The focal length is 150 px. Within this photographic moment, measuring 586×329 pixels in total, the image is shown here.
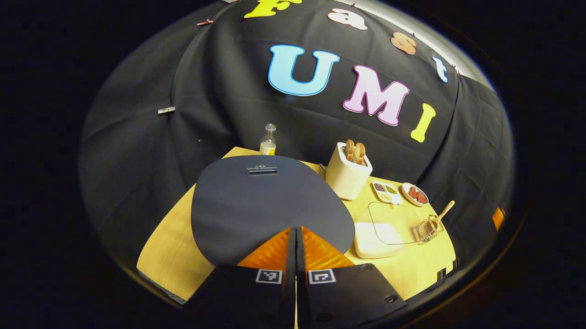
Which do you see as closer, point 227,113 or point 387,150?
point 227,113

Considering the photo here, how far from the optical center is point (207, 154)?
0.741 m

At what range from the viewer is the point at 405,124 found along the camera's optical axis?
615 mm

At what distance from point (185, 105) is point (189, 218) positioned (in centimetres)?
65.6

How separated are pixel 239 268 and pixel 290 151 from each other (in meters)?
0.695

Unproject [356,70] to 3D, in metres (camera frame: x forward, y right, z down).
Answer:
(0.503, 0.293, -0.527)

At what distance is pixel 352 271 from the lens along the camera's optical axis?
2.41 inches

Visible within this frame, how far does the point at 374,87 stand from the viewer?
0.539 metres

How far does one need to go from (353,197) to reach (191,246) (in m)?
0.548

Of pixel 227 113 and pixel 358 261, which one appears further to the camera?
pixel 227 113

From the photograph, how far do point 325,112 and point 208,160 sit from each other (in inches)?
28.24

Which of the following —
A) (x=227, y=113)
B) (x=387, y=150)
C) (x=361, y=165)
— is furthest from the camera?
(x=387, y=150)

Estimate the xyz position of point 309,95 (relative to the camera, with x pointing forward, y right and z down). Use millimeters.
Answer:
(589, 64, -375)

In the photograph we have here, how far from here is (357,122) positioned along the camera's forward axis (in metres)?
0.647

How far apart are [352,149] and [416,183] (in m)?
0.831

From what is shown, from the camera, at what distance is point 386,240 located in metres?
0.336

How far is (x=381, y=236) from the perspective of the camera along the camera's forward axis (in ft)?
1.145

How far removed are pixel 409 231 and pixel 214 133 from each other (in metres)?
1.024

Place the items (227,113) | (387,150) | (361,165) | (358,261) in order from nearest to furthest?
(358,261) < (361,165) < (227,113) < (387,150)

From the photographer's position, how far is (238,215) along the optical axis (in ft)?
0.493

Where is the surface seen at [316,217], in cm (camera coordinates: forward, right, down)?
(16.6, 2.6, 6.8)

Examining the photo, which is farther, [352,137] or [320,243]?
[352,137]

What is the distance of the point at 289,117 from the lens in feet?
2.128
